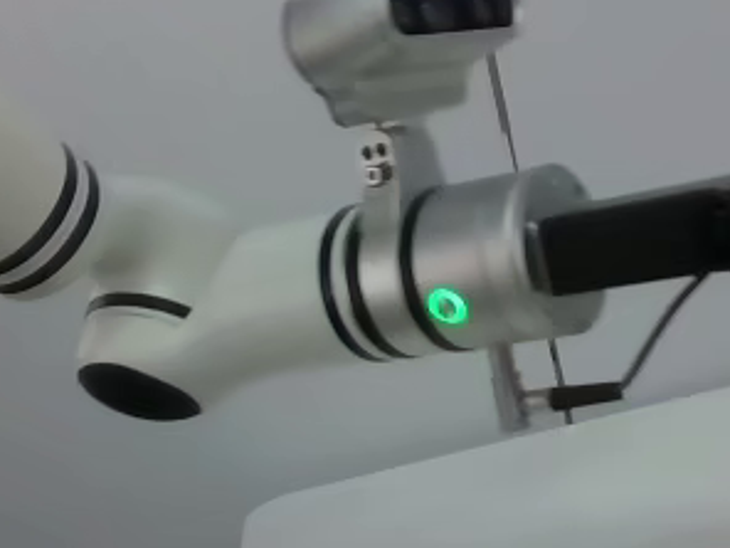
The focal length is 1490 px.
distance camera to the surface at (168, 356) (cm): 59.2
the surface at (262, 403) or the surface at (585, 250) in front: surface at (585, 250)
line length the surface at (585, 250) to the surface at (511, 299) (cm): 3.4
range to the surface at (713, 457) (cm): 76.2
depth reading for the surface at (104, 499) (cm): 88.4
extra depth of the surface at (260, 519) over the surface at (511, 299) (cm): 32.8
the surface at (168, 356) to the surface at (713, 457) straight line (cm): 31.5
